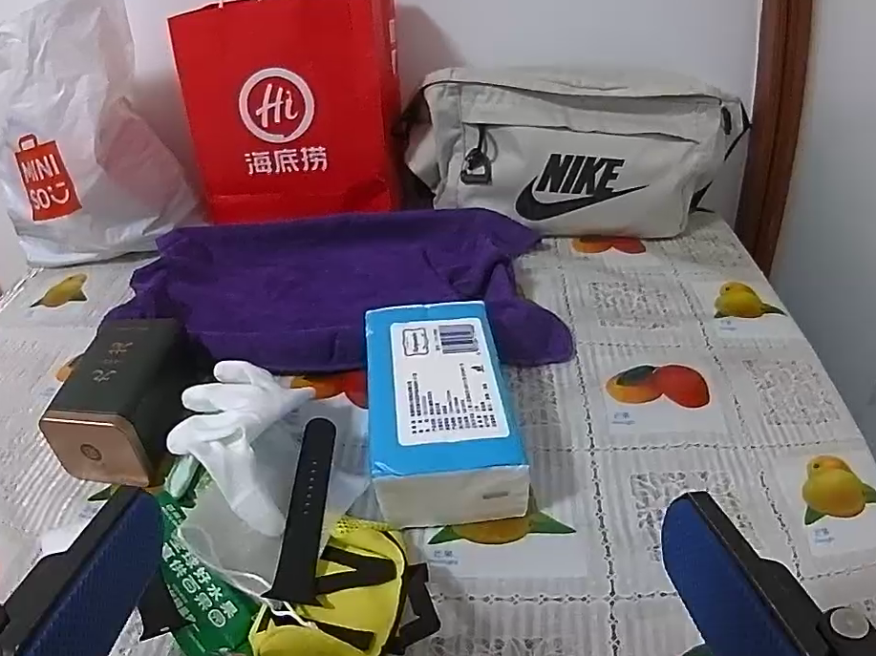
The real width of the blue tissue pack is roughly 8.8 cm.
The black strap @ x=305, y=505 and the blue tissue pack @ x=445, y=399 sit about 10.6 cm from each other.
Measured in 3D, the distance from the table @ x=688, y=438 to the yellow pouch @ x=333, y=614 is 27.0 cm.
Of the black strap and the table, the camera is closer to the black strap.
